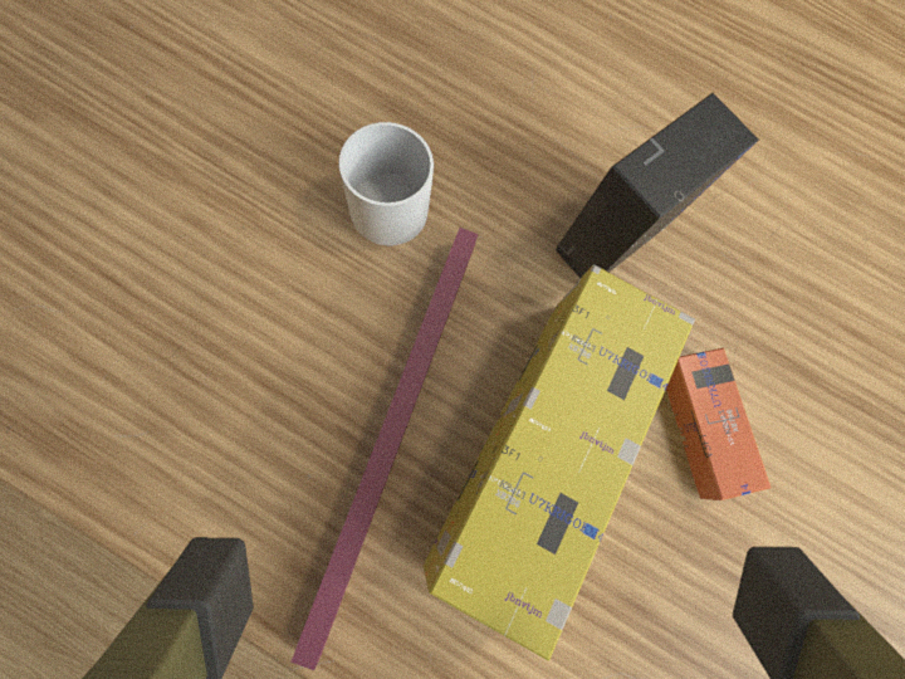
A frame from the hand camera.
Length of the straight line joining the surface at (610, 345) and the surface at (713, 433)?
7.7 cm
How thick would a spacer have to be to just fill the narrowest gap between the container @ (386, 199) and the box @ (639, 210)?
6.7 cm
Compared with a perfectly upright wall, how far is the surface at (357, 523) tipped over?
90 degrees
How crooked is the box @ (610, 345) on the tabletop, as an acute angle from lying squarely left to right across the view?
62 degrees
